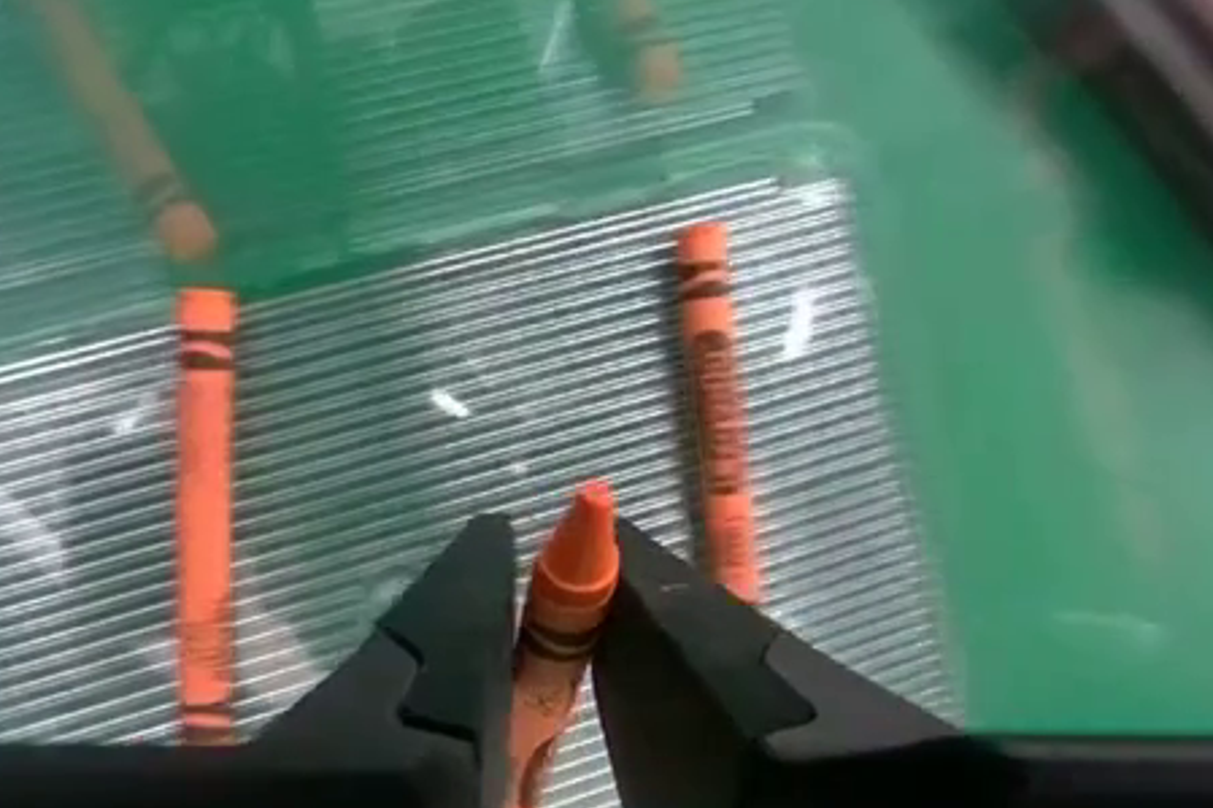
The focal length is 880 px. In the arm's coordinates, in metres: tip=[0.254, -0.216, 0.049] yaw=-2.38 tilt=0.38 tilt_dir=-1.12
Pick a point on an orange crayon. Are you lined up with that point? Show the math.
Orange crayon: pixel (555, 606)
Spot straight below the gripper: (507, 515)
Error right in the picture ≈ -0.006 m (measured parallel to the ground, though from here the point appears right of the landing spot)
Error up in the picture ≈ -0.002 m
Picture right, in the arm's axes = (cos(yaw), sin(yaw)) = (cos(-2.38), sin(-2.38)) = (-0.724, -0.690)
Picture up, in the arm's axes = (-sin(yaw), cos(yaw)) = (0.690, -0.724)
Move = error right × picture right + error up × picture up = -0.006 × (-0.724, -0.690) + (-0.002) × (0.690, -0.724) = (0.003, 0.006) m
New position = tip + move = (0.254, -0.216) + (0.003, 0.006) = (0.257, -0.210) m
Distance to move = √(0.003² + 0.006²) = 0.007 m
Lined up (within 0.02 m)? 0.007 < 0.02, so yes
